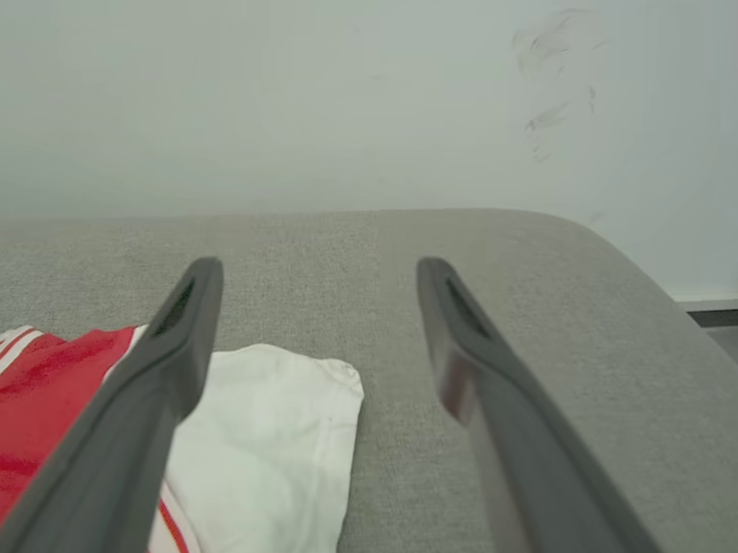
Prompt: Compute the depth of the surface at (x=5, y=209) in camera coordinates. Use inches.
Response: 21.2 inches

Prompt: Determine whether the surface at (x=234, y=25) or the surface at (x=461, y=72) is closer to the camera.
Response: the surface at (x=234, y=25)

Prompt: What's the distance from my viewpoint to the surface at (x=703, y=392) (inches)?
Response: 12.1 inches

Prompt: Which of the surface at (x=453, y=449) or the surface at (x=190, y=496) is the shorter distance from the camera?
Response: the surface at (x=190, y=496)

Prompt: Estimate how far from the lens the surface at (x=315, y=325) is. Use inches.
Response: 11.9 inches

